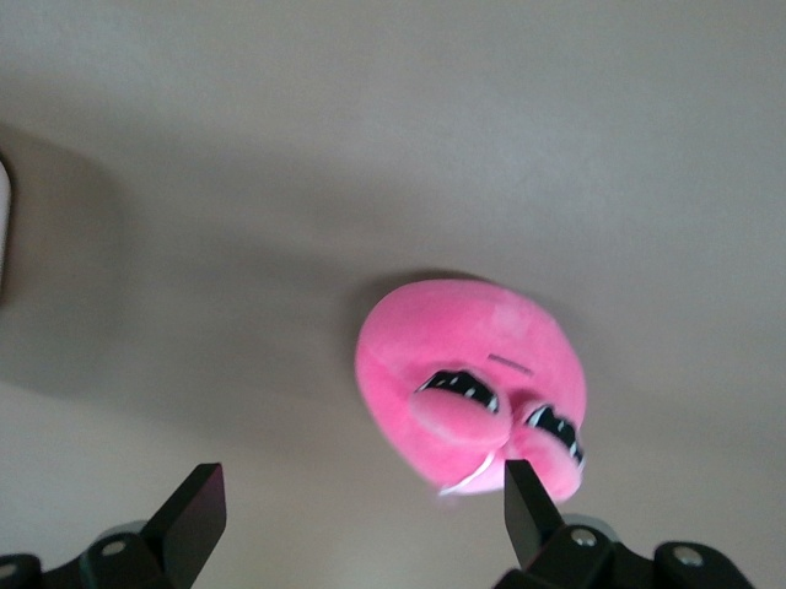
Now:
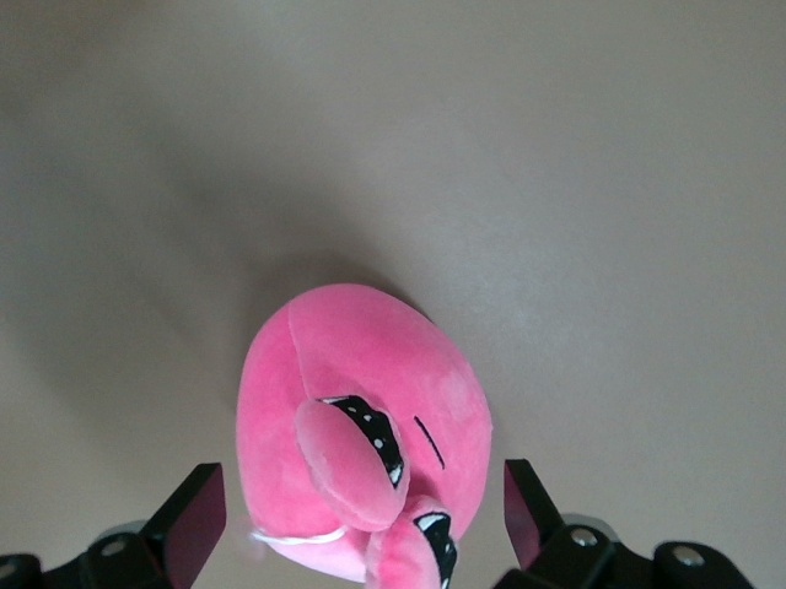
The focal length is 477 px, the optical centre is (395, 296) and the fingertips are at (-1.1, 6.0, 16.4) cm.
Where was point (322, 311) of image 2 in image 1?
[384, 328]
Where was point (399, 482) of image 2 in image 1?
[499, 407]
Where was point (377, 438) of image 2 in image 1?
[468, 389]
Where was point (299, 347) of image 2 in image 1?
[385, 362]
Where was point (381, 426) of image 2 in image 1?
[466, 379]
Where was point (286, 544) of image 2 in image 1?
[464, 485]
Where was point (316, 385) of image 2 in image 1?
[411, 379]
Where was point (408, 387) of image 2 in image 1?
[471, 339]
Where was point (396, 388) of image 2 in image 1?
[463, 346]
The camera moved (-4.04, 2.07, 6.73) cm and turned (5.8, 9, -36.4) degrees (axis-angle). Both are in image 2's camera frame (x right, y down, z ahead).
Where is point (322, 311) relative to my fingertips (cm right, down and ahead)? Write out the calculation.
Match in image 1: (384, 328)
Lens distortion: small
Corrected for the turn = (384, 328) rotated by (-5.8, -9, 36.4) degrees = (280, 338)
Disparity in x = 280 - 322 = -42 px
Pixels from centre = 280 - 395 = -115 px
Depth = (focal length * move right - pixels from centre * move ahead) / disparity = (477 * (-4.04) - (-115) * 6.73) / (-42) = (-1927.08 - (-773.95)) / (-42) = -1153.13 / (-42) = 27.5 cm
Right of the camera = (x - centre x) * depth / focal length = (322 - 395) * 27.5 / 477 = -4.2 cm
Down from the camera = (y - centre y) * depth / focal length = (311 - 296) * 27.5 / 477 = 0.9 cm
From the fingertips = (right, down, depth) - fingertips = (-4.2, 0.9, 27.5) - (-1.1, 6.0, 16.4) = (-3.1, -5.1, 11.1) cm
Between the fingers? no
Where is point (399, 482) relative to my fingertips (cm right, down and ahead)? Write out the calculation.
Match in image 1: (499, 407)
Lens distortion: small
Corrected for the turn = (499, 407) rotated by (-5.8, -9, 36.4) degrees = (327, 473)
Disparity in x = 327 - 399 = -72 px
Pixels from centre = 327 - 395 = -68 px
Depth = (focal length * move right - pixels from centre * move ahead) / disparity = (477 * (-4.04) - (-68) * 6.73) / (-72) = (-1927.08 - (-457.64)) / (-72) = -1469.44 / (-72) = 20.4 cm
Right of the camera = (x - centre x) * depth / focal length = (399 - 395) * 20.4 / 477 = 0.2 cm
Down from the camera = (y - centre y) * depth / focal length = (482 - 296) * 20.4 / 477 = 8.0 cm
From the fingertips = (right, down, depth) - fingertips = (0.2, 8.0, 20.4) - (-1.1, 6.0, 16.4) = (1.3, 2.0, 4.0) cm
Between the fingers? no
